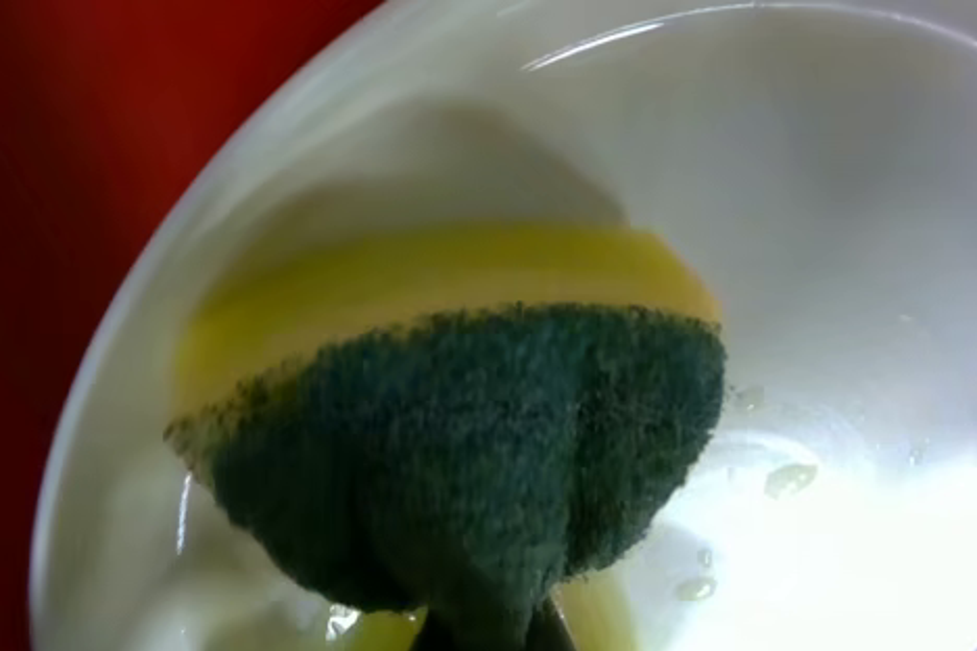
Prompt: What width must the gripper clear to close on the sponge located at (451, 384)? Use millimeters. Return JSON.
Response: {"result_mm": 53}

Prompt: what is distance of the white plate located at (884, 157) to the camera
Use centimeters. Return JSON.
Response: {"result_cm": 9.1}

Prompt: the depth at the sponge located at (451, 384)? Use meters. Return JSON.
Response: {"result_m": 0.070}

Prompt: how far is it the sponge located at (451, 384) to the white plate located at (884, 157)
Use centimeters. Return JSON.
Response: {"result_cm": 6.8}

